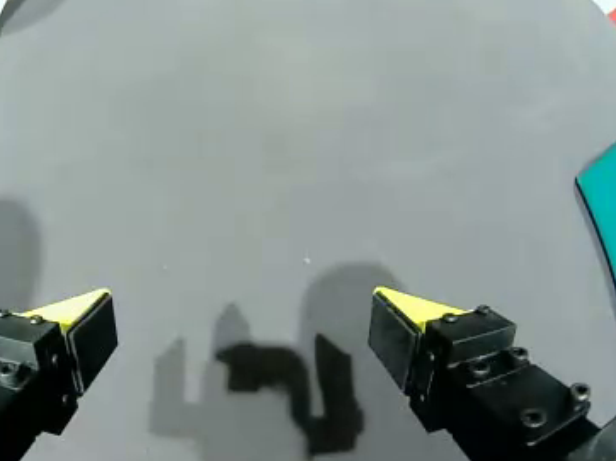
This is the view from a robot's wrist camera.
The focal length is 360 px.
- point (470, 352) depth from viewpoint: 81 mm
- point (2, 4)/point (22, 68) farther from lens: point (2, 4)
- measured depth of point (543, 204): 265 mm
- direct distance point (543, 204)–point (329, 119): 204 mm
